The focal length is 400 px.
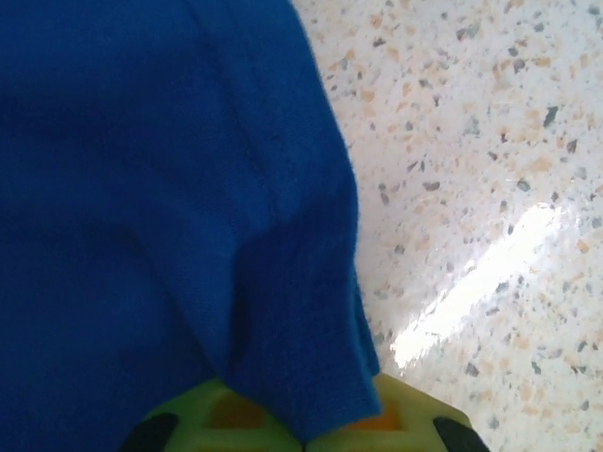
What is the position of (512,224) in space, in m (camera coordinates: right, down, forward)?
(0.050, 0.000, 0.095)

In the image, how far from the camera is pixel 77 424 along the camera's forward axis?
0.089 metres

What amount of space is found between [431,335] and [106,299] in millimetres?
75

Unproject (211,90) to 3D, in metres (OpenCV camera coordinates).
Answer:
(-0.020, -0.030, 0.090)

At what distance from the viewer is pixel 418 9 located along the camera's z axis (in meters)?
0.093

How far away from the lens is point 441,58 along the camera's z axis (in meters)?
0.093

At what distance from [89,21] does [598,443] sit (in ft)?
0.503

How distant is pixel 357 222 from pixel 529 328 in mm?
49

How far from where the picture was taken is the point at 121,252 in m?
0.090

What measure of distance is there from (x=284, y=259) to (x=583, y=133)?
0.254ft

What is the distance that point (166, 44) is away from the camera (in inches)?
3.47

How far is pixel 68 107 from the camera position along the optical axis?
8.6 centimetres

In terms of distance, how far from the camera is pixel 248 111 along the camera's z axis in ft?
0.295

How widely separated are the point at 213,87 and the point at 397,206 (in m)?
0.050

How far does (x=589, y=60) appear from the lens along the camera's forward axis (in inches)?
3.73

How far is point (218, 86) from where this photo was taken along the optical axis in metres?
0.090

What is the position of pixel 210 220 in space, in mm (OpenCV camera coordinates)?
(-21, -1, 90)

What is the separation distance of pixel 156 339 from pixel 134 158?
4.1 cm
